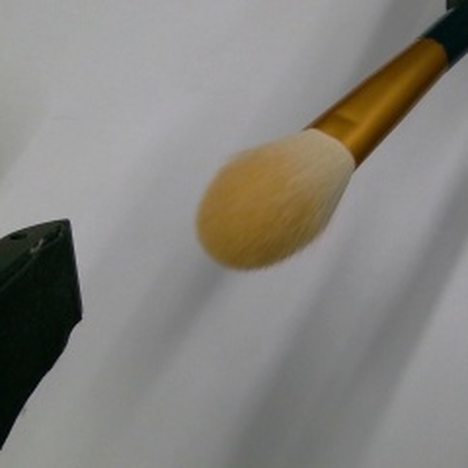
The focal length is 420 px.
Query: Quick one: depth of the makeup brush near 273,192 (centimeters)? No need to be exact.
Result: 9
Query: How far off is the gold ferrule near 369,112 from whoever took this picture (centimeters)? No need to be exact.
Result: 10
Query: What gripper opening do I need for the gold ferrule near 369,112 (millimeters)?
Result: 13
